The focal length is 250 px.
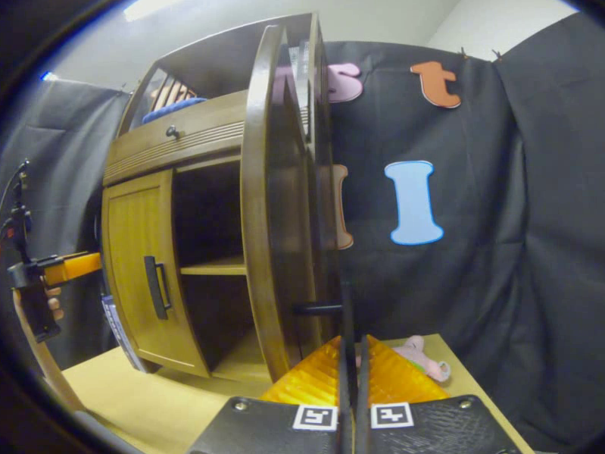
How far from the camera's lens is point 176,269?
0.431m

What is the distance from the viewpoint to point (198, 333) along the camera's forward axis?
1.481 ft

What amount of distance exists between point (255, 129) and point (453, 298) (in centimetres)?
83.7

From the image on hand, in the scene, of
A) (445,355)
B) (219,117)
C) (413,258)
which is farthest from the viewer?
(413,258)

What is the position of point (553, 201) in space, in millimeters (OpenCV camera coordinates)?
(789, -114, 458)

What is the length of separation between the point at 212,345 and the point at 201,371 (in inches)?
3.46

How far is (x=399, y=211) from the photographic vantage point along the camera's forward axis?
2.349ft

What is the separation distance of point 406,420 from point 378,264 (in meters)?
0.718

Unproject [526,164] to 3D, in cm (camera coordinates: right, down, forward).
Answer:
(78.9, -28.1, 57.2)

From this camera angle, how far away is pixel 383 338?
0.734 metres

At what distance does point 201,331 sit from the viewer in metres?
0.471

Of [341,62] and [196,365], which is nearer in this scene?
[196,365]

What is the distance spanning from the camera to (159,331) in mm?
448

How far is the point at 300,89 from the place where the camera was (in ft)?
1.269

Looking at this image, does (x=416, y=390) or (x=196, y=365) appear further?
(x=196, y=365)

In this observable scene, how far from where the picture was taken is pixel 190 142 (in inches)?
16.55

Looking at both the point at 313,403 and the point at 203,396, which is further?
the point at 203,396

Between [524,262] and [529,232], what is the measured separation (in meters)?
0.131

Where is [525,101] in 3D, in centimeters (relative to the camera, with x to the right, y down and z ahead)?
(80.5, -58.9, 50.5)

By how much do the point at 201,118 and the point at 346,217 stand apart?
0.534m

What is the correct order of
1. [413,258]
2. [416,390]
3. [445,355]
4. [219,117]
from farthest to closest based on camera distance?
[413,258]
[445,355]
[219,117]
[416,390]

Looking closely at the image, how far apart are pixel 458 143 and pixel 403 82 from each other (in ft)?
1.168

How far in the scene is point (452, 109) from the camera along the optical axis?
2.260 ft
